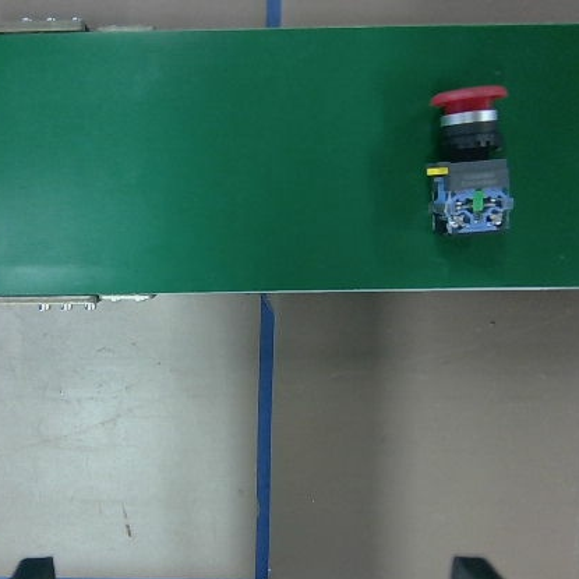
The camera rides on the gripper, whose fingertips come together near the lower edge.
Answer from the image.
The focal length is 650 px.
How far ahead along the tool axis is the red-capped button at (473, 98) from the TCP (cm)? 21.9
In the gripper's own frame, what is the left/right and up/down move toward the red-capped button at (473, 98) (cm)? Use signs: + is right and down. [+13.3, -16.7]
